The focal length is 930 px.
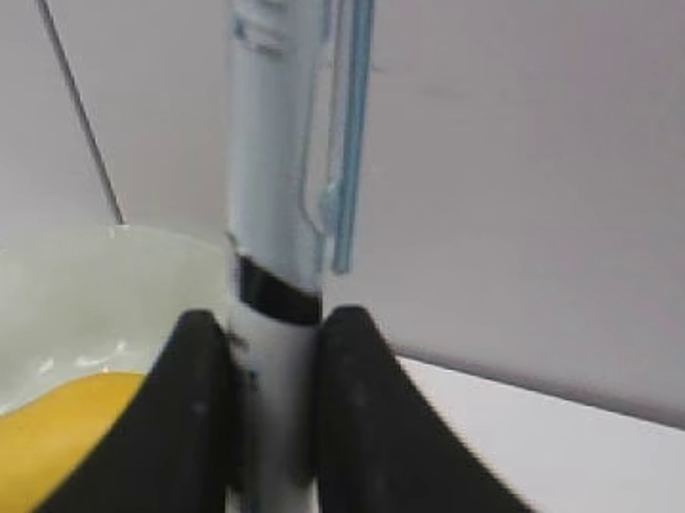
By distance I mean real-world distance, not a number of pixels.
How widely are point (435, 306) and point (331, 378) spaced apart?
335 mm

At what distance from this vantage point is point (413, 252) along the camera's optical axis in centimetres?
41.6

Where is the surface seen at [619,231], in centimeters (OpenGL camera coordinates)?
(10.5, 1.0, -36.3)

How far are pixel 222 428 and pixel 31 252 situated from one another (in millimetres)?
411

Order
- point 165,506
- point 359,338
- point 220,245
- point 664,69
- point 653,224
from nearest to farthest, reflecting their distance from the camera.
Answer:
point 165,506
point 359,338
point 664,69
point 653,224
point 220,245

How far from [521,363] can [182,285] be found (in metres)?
0.171

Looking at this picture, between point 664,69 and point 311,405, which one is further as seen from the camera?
point 664,69

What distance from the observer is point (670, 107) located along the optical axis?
12.54 inches

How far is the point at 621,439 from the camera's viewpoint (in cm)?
40.9

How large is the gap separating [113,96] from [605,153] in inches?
8.71

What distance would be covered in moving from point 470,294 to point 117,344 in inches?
7.51

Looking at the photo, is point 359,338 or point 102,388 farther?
point 102,388

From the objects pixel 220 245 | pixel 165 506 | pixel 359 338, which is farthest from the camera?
pixel 220 245

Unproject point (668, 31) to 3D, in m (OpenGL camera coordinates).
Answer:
(0.103, 0.071, -0.300)

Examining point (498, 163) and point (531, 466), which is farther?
point (531, 466)

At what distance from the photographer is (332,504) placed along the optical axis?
0.350ft

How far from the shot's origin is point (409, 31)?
337mm

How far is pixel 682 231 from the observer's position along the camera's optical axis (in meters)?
0.352

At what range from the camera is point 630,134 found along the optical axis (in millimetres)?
331

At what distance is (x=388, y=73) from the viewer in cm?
35.3

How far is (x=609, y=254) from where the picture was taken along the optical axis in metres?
0.373

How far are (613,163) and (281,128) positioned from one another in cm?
26.9

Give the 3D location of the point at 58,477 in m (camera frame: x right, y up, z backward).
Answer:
(-0.116, -0.090, -0.383)
